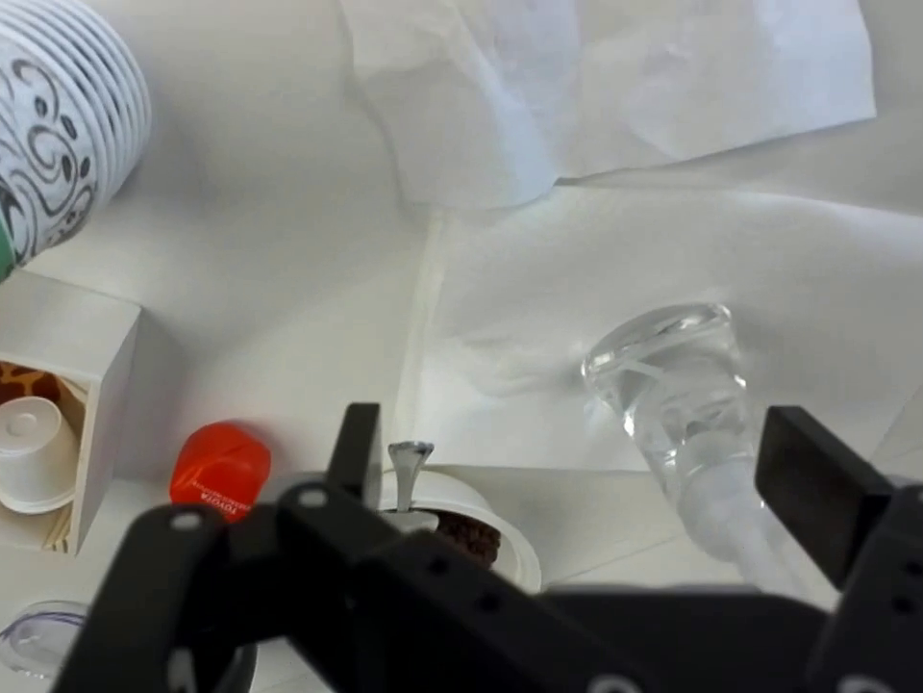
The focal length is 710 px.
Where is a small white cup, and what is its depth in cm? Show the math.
Location: (28, 452)
Endpoints: (16, 398), (49, 511)
Size in the image = sqrt((49 - 16)^2 + (511 - 398)^2) = 118 px
Actual size ≈ 6.2 cm
Depth = focal length * actual size / size in the image = 710 * 6.2 / 118 = 37.3 cm
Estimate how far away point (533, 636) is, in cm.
7.7
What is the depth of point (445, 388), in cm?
39.2
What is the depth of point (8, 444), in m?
0.349
